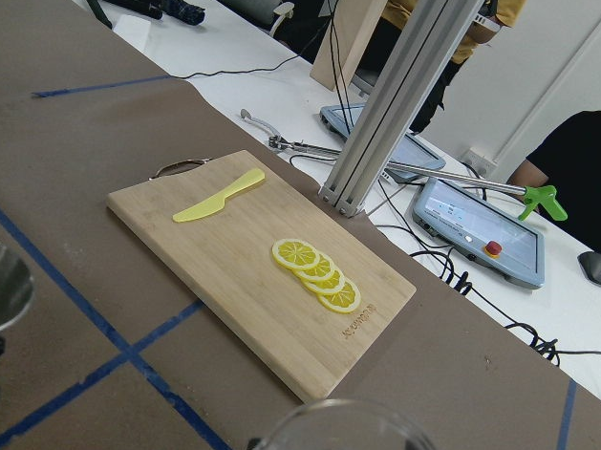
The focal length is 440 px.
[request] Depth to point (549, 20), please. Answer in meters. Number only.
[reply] 2.005
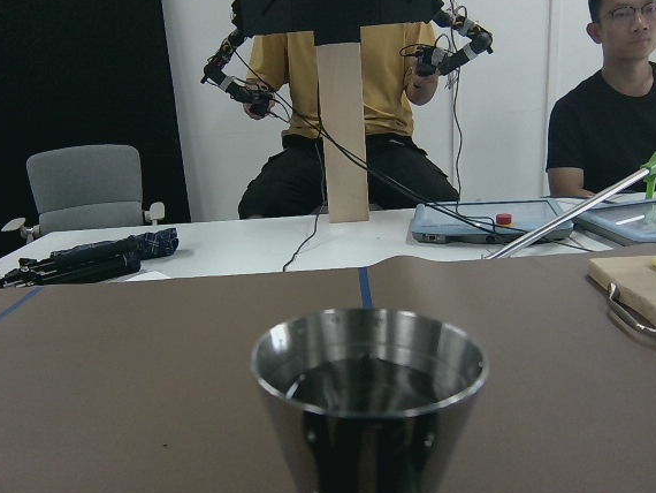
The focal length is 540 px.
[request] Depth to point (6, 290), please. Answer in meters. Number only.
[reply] 0.662
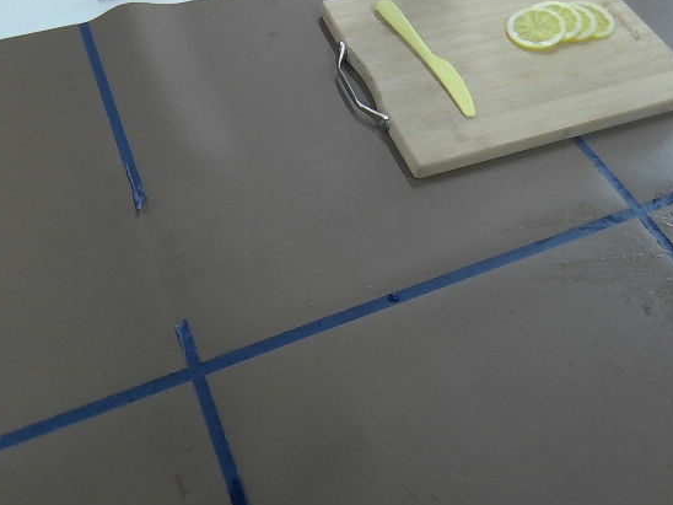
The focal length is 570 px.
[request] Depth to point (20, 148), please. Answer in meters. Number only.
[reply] 0.496
